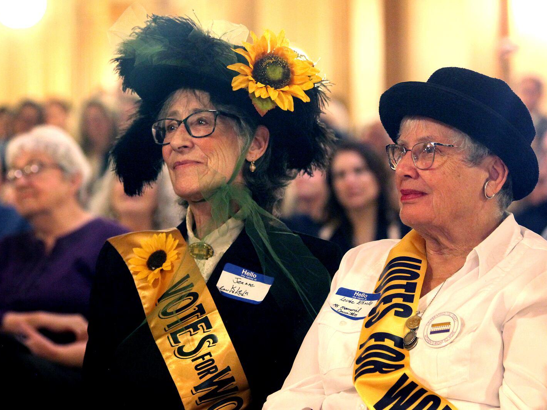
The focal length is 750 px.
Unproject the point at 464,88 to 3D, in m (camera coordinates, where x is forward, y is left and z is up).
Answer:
(2.20, -0.56, 0.34)

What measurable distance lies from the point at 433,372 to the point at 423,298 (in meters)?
0.26

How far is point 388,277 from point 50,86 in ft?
41.2

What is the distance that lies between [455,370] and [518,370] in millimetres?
169

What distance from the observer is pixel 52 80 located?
1384 cm

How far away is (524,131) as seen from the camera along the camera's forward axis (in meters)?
2.22

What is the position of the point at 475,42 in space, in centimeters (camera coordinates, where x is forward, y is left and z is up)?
(683, -185, 149)

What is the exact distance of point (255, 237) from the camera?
2688 millimetres

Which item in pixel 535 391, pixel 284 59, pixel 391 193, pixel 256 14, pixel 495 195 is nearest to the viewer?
pixel 535 391

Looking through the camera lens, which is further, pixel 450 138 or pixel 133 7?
pixel 133 7

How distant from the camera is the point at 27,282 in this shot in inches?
161

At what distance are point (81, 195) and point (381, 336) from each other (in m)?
2.79

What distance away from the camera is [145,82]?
280 centimetres

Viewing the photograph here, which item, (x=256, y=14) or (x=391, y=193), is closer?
(x=391, y=193)

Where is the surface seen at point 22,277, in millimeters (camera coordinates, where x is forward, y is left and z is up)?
(4128, 1382, -398)

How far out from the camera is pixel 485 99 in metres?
2.18

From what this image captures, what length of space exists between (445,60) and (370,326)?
5.64 m

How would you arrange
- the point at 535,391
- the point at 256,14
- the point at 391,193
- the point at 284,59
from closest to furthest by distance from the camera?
the point at 535,391 < the point at 284,59 < the point at 391,193 < the point at 256,14

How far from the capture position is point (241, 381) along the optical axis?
8.33ft

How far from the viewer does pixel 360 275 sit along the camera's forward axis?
96.5 inches

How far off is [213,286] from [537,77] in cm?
480

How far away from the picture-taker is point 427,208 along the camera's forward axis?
225cm

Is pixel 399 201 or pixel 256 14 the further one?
pixel 256 14
